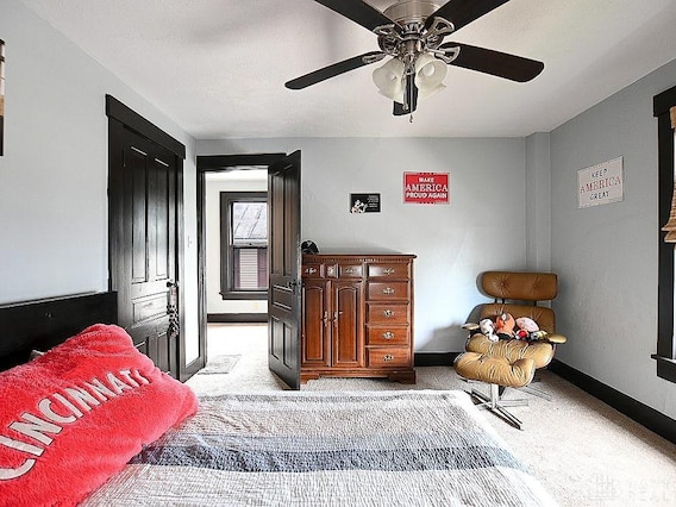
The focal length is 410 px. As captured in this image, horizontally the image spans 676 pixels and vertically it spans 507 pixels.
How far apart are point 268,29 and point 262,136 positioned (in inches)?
82.7

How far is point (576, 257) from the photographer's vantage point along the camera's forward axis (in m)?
3.63

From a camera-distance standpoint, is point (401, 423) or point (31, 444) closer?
point (31, 444)

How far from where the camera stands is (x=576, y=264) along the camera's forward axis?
11.9 feet

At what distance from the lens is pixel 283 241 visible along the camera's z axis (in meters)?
3.72

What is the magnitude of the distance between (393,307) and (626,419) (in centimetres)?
191

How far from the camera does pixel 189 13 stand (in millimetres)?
1992

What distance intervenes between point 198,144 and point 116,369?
136 inches

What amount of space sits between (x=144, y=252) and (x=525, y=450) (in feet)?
9.53

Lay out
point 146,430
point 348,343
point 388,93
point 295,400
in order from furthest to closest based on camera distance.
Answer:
point 348,343, point 388,93, point 295,400, point 146,430

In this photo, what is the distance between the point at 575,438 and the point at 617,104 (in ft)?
8.04

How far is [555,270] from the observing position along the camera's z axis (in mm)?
4002

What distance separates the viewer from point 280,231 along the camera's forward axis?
3823 millimetres

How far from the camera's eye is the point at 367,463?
1.11 m

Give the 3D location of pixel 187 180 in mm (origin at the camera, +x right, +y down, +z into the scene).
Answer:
(-1474, -718, 3996)

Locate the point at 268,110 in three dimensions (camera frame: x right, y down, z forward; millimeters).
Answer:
(-581, -1200, 3402)

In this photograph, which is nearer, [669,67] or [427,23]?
[427,23]

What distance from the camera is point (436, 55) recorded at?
1.81 metres

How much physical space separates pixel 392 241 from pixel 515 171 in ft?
4.91

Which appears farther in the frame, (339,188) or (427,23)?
(339,188)

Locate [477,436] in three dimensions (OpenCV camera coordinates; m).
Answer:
(0.44, 0.57, 1.26)

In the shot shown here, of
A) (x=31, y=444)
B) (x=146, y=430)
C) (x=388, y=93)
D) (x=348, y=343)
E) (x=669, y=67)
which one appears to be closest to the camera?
(x=31, y=444)

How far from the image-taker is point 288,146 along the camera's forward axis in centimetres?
424
